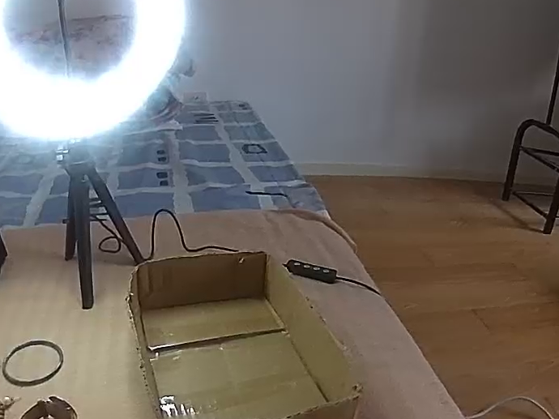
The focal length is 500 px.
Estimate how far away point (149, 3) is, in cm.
45.7
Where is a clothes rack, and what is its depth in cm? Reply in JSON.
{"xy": [551, 159], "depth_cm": 170.7}
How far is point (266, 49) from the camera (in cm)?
170.2
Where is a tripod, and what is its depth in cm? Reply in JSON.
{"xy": [83, 177], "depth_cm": 58.0}
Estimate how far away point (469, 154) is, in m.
2.06
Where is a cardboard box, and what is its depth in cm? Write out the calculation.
Position in the image: (245, 371)
Edges: (144, 374), (329, 332)
Size in pixels = √((329 - 144)² + (374 - 332)²) = 190 px
Actual size ≈ 18.9 cm
Distance from the camera = focal length × actual size / size in pixels = 500 × 18.9 / 190 = 49.7 cm
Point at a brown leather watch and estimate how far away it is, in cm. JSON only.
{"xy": [51, 415], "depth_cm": 42.9}
